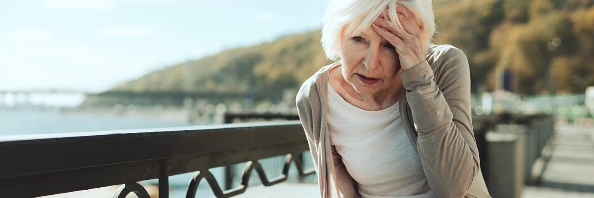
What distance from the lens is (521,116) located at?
1021 centimetres

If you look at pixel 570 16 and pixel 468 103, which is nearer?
pixel 468 103

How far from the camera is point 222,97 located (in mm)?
43875

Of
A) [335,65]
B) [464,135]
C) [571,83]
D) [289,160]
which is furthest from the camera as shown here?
[571,83]

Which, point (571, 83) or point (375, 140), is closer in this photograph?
point (375, 140)

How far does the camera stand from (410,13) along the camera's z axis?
131 centimetres

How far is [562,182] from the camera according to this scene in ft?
20.0

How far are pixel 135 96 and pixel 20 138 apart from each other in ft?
119

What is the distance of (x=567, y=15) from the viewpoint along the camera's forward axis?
58156mm

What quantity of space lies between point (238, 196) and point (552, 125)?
46.8 ft

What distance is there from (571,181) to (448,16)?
227 feet

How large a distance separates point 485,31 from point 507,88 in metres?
49.4

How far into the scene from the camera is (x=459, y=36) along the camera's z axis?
223ft

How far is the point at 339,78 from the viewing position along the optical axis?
5.17 ft

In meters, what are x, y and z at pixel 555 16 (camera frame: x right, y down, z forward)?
(30.84, -9.84, 58.41)

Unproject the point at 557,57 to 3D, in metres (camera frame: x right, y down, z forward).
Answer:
(29.18, -4.64, 54.66)

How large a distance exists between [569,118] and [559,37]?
32075mm

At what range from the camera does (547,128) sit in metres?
11.3

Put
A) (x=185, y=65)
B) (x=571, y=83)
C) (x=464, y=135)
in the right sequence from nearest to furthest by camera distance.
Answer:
(x=464, y=135) < (x=571, y=83) < (x=185, y=65)

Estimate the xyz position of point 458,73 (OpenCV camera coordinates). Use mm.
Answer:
(456, -73, 1385)

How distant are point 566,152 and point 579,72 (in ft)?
160

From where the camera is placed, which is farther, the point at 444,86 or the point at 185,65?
the point at 185,65

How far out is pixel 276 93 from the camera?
49.0 m
